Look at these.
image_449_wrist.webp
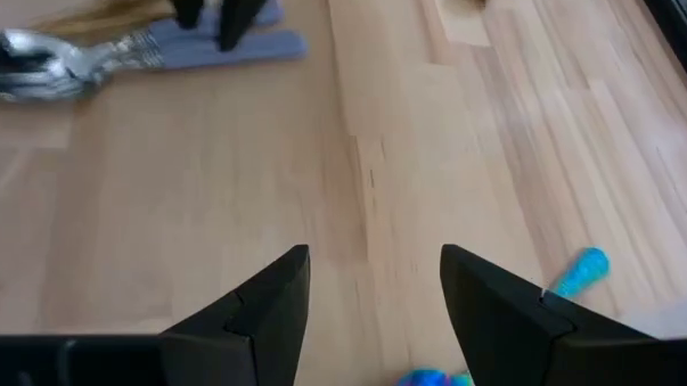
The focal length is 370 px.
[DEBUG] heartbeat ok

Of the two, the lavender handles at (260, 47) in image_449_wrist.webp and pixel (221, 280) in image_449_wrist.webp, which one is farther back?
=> The lavender handles at (260, 47) in image_449_wrist.webp
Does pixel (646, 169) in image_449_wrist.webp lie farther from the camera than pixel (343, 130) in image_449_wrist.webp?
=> Yes
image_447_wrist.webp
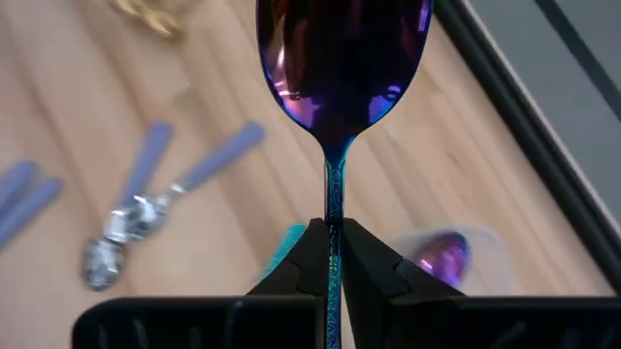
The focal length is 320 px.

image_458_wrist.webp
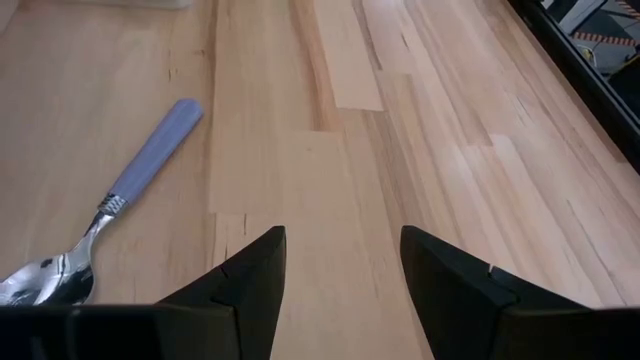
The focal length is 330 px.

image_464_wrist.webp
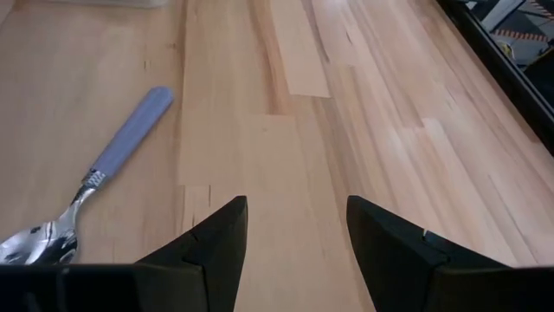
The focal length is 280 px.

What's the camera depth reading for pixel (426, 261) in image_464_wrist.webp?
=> 2.4 inches
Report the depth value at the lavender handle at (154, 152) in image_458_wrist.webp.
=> 7.6 inches
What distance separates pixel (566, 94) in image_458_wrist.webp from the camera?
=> 13.8 inches
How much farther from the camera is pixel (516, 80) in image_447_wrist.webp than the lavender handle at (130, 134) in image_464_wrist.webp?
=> 4.1 inches
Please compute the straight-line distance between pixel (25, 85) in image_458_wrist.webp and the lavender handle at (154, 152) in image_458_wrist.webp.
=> 3.8 inches
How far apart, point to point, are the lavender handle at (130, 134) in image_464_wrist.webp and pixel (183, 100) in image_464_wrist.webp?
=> 2.0 inches
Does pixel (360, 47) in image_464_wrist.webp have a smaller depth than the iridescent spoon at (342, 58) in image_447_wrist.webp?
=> No
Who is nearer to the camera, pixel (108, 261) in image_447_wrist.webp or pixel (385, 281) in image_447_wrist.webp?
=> Pixel (385, 281) in image_447_wrist.webp
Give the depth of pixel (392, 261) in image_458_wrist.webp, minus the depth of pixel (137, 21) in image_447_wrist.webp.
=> -4.5 inches
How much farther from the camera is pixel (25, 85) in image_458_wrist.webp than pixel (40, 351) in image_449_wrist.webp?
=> 6.6 inches
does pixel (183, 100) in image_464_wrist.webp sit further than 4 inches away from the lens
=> Yes
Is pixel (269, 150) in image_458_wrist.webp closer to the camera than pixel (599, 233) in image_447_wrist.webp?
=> Yes
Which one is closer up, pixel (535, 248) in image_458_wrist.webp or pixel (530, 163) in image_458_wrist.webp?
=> Pixel (535, 248) in image_458_wrist.webp
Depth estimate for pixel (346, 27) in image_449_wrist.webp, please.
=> 10.0 inches
